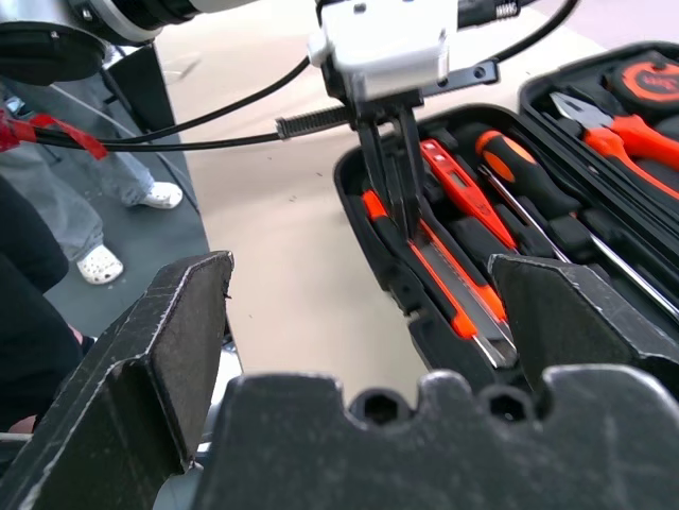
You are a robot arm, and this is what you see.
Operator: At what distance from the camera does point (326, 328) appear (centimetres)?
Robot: That's 24.7 cm.
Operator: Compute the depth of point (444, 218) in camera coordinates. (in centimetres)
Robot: About 26.8 cm from the camera.
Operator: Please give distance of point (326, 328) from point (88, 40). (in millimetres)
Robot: approx 228 mm
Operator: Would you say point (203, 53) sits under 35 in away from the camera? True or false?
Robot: true
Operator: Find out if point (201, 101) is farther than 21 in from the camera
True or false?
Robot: false
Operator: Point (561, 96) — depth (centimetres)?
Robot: Point (561, 96) sits about 30.3 cm away.
